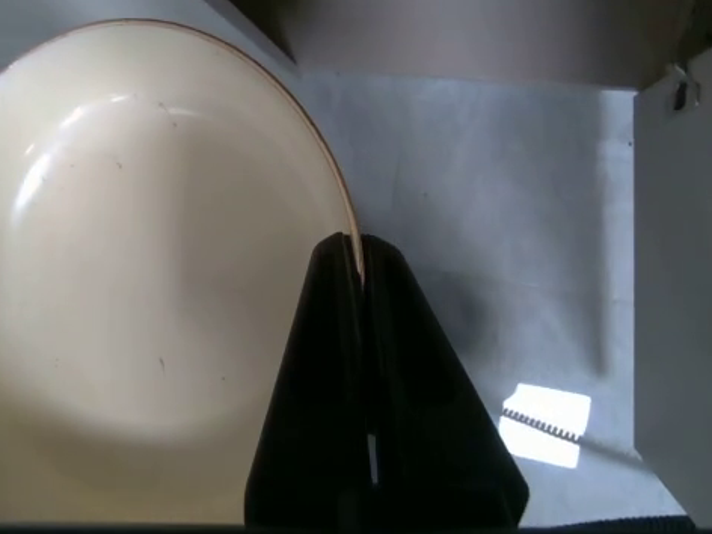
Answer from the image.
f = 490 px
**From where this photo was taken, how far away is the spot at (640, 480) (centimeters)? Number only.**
72.1

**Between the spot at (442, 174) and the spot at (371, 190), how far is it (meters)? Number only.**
0.104

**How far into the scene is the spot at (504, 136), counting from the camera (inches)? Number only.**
27.2

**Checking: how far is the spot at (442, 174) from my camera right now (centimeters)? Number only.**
71.4

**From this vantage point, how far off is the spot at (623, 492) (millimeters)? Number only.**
728

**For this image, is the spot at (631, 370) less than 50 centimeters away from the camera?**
nope

